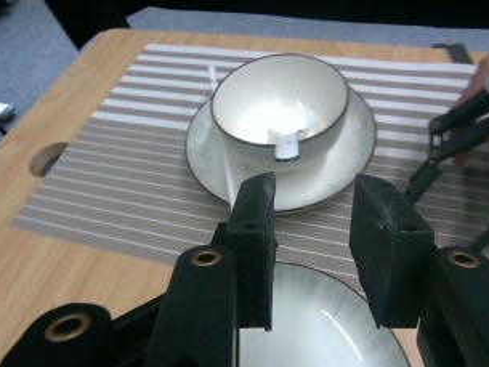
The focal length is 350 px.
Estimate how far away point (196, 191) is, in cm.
33.7
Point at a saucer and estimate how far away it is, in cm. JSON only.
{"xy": [343, 164], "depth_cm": 32.4}
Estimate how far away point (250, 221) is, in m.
0.08
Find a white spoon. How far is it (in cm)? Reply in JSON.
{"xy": [287, 146], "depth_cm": 24.1}
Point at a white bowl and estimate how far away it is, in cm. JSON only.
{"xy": [279, 100], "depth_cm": 33.3}
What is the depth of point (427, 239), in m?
0.07
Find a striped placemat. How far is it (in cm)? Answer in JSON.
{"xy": [117, 161], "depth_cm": 37.0}
